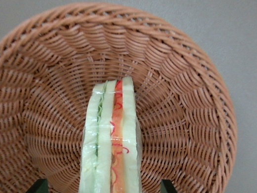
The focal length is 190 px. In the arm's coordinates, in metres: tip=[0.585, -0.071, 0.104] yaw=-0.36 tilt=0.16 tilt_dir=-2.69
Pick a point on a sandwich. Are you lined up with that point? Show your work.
Sandwich: at (111, 148)
Where the gripper would land: (105, 182)
Gap right in the picture ≈ 0.003 m
Gap up in the picture ≈ 0.026 m
Picture right, in the arm's axes = (cos(yaw), sin(yaw)) = (cos(-0.36), sin(-0.36)) = (0.936, -0.352)
Picture up, in the arm's axes = (-sin(yaw), cos(yaw)) = (0.352, 0.936)
Move = gap right × picture right + gap up × picture up = 0.003 × (0.936, -0.352) + 0.026 × (0.352, 0.936) = (0.012, 0.023) m
New position = tip + move = (0.585, -0.071) + (0.012, 0.023) = (0.597, -0.048) m
Distance to move = √(0.012² + 0.023²) = 0.026 m
Lined up (within 0.02 m)? 0.026 ≥ 0.02, so no
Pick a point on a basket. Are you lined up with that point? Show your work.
Basket: at (20, 99)
Where the gripper would land: (105, 182)
Gap right in the picture ≈ -0.124 m
Gap up in the picture ≈ 0.057 m
Picture right, in the arm's axes = (cos(yaw), sin(yaw)) = (cos(-0.36), sin(-0.36)) = (0.936, -0.352)
Picture up, in the arm's axes = (-sin(yaw), cos(yaw)) = (0.352, 0.936)
Move = gap right × picture right + gap up × picture up = -0.124 × (0.936, -0.352) + 0.057 × (0.352, 0.936) = (-0.096, 0.097) m
New position = tip + move = (0.585, -0.071) + (-0.096, 0.097) = (0.489, 0.026) m
Distance to move = √((-0.096)² + 0.097²) = 0.136 m
Lined up (within 0.02 m)? 0.136 ≥ 0.02, so no
